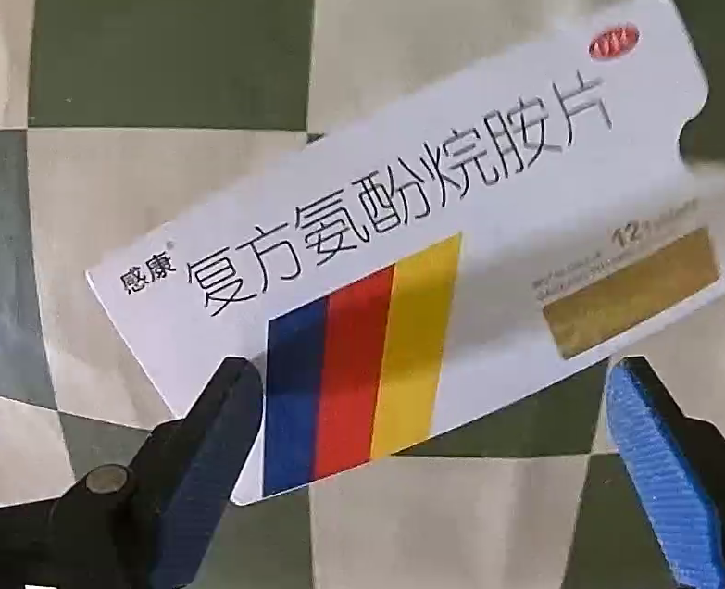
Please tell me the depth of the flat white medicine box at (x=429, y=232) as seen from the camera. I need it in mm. ~133 millimeters
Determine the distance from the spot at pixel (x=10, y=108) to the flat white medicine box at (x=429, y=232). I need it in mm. ~120 millimeters
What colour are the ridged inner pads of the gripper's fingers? The ridged inner pads are blue.
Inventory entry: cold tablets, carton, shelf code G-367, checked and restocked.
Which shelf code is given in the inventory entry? Shelf code G-367
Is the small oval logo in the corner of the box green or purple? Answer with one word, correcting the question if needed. Red
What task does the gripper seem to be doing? It seems to be reaching for a box of medicine to pick it up.
